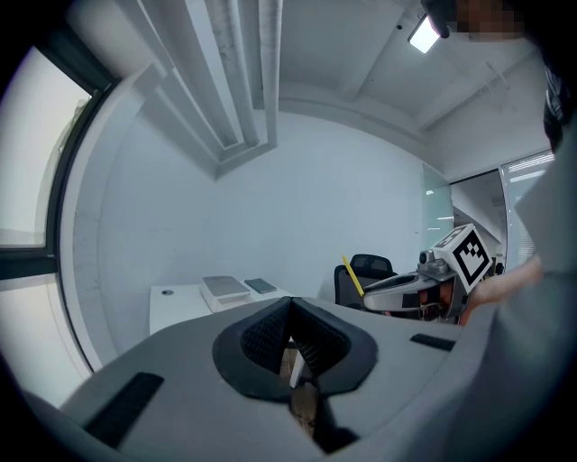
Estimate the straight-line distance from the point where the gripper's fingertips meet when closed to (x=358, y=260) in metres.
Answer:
1.004

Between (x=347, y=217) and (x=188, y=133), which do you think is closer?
(x=188, y=133)

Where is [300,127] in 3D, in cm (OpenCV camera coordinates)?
(12.2, -110.9, 125.6)

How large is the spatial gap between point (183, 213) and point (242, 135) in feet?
2.936

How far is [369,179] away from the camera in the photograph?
128.1 centimetres

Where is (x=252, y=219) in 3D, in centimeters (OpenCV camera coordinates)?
(-32.2, -9.7, 117.6)

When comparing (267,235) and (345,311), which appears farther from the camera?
(267,235)

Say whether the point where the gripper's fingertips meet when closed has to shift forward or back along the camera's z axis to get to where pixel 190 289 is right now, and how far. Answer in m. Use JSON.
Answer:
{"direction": "forward", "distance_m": 0.551}

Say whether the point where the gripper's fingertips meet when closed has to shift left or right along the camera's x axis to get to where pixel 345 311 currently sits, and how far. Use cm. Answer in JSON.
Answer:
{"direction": "right", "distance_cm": 2.7}

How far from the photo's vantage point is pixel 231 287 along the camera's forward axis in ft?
2.135

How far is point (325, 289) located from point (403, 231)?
1104 mm

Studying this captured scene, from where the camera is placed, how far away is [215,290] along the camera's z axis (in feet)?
1.900

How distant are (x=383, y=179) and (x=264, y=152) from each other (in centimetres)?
131.8

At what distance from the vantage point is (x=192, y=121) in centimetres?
65.0

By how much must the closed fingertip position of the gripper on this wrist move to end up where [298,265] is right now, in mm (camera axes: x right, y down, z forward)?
(77, 260, 1075)

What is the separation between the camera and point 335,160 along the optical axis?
1.263 meters

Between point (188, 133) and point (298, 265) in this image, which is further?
point (298, 265)

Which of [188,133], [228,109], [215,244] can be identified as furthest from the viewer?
[215,244]

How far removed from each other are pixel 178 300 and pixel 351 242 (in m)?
1.360

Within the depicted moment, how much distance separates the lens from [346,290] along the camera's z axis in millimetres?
963

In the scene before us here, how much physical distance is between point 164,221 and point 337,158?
5.083ft

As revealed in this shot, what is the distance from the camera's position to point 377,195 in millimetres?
1279

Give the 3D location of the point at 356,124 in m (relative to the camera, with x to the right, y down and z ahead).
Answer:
(0.915, -1.453, 1.459)

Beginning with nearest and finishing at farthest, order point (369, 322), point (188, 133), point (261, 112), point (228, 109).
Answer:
point (369, 322), point (188, 133), point (228, 109), point (261, 112)

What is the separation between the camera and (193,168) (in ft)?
2.669

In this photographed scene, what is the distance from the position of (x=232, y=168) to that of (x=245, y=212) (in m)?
0.467

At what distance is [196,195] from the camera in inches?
36.58
